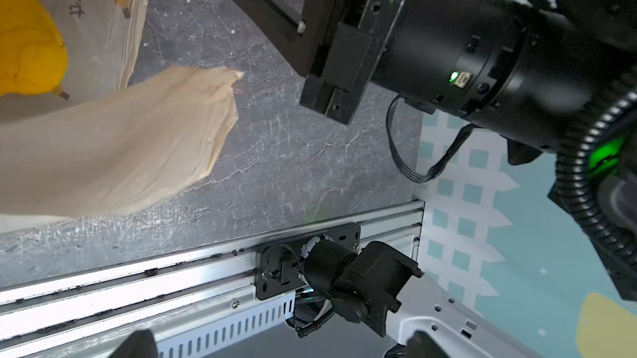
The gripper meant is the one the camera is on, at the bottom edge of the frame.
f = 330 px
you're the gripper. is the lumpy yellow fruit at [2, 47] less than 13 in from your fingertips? Yes
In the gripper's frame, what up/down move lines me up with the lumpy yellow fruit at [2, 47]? Up by 2.4 in
